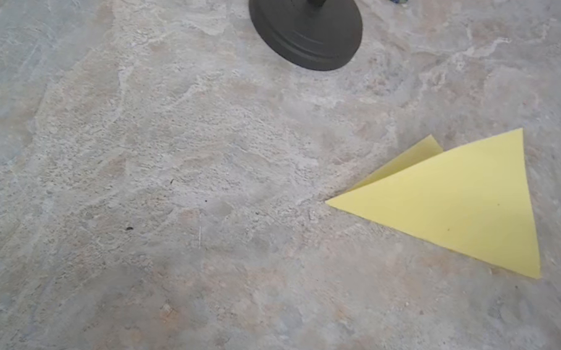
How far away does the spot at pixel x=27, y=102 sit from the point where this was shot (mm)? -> The depth is 250 mm.
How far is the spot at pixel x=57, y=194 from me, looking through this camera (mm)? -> I'd say 235 mm.
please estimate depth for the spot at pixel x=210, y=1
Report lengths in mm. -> 344 mm, roughly.
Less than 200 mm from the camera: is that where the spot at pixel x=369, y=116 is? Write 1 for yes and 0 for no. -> 0
